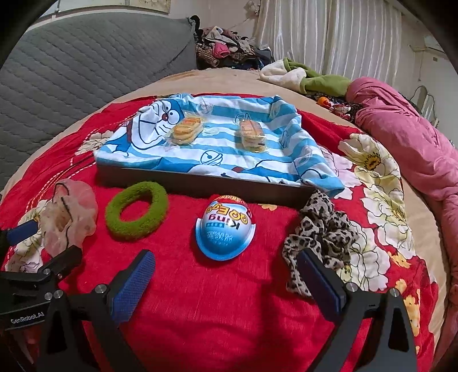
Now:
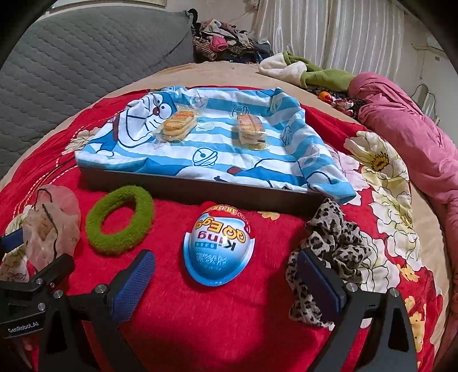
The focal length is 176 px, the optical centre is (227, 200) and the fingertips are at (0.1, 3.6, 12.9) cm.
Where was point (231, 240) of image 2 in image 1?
[236, 221]
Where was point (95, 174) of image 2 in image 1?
[112, 171]
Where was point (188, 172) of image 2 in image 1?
[198, 170]
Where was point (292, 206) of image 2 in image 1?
[288, 199]
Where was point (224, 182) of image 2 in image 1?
[229, 178]
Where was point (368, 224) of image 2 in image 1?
[358, 215]
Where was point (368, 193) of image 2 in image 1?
[360, 189]
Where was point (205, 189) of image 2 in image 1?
[212, 185]
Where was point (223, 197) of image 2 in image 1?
[228, 191]
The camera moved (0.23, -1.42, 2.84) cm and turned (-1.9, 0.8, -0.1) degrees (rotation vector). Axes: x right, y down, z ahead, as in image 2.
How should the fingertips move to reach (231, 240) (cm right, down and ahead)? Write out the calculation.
Same point in image 1: (236, 221)
Lens distortion: small
With the camera's turn undone = (236, 221) rotated by (1.9, -0.8, 0.1) degrees = (233, 215)
Parallax in y = 215 − 240 = -25 px
Pixels from centre = 215 − 200 = 15 px
Depth = (focal length × move down − pixels from centre × move ahead) ÷ parallax = (176 × (-1.42) − 15 × 2.84) ÷ (-25) = (-249.92 − 42.6) ÷ (-25) = -292.52 ÷ (-25) = 11.7 cm
Right of the camera = (x − centre x) × depth ÷ focal length = (231 − 227) × 11.7 ÷ 176 = 0.3 cm
Down from the camera = (y − centre y) × depth ÷ focal length = (240 − 200) × 11.7 ÷ 176 = 2.7 cm
From the fingertips = (right, down, depth) − fingertips = (0.3, 2.7, 11.7) − (0.1, 3.6, 12.9) = (0.2, -0.9, -1.2) cm
Is that point where the fingertips would close? maybe
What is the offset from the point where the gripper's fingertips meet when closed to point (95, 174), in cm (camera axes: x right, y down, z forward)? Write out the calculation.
Same point in image 1: (112, 171)
Lens distortion: too large to triangulate
Estimated depth ≈ 16.5 cm
Right of the camera ≈ -15.9 cm
Down from the camera ≈ -3.1 cm
From the fingertips = (right, down, depth) − fingertips = (-15.9, -3.1, 16.5) − (0.1, 3.6, 12.9) = (-16.0, -6.7, 3.6) cm
Is that point where the fingertips would close? no
